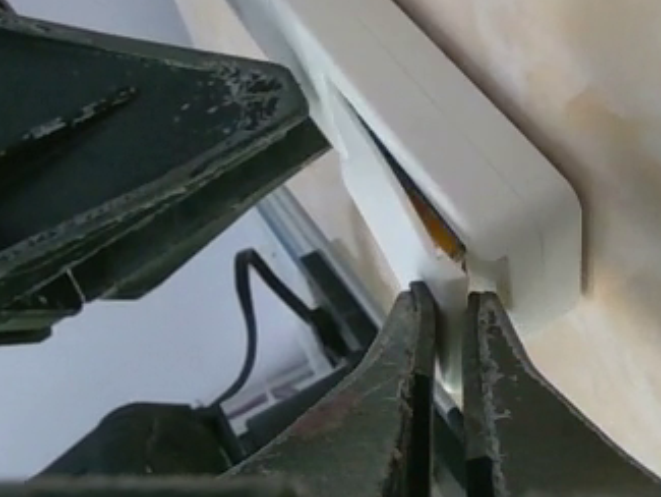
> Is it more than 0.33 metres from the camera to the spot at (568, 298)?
No.
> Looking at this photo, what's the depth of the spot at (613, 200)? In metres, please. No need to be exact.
0.13
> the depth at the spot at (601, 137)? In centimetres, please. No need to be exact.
13
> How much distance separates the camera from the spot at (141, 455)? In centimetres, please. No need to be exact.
37
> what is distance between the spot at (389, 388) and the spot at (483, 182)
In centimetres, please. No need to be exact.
5
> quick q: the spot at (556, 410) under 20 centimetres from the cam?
Yes.
